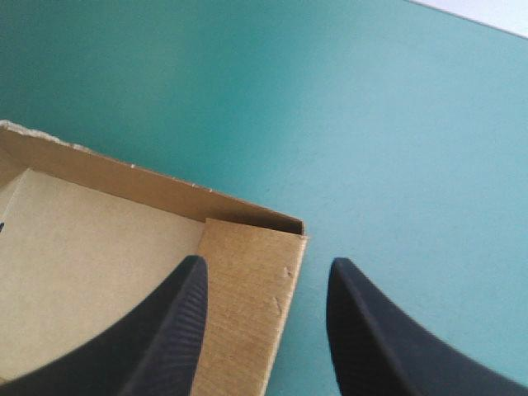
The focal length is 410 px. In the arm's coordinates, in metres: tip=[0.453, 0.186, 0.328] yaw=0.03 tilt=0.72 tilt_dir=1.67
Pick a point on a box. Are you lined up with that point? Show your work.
Box: pixel (82, 263)
Going straight down, the gripper lands at: (276, 307)
Gap right in the image ~ -0.173 m
Gap up in the image ~ 0.039 m
Image right, in the arm's axes = (cos(yaw), sin(yaw)) = (cos(0.03), sin(0.03)) = (1.000, 0.030)
Image up, in the arm's axes = (-sin(yaw), cos(yaw)) = (-0.030, 1.000)
Move = gap right * image right + gap up * image up = -0.173 * (1.000, 0.030) + 0.039 * (-0.030, 1.000) = (-0.174, 0.034) m
Goal = tip + move = (0.453, 0.186) + (-0.174, 0.034) = (0.279, 0.220) m
Distance to move = sqrt((-0.174)**2 + 0.034**2) = 0.177 m
Lined up (within 0.02 m)? 0.177 >= 0.02, so no
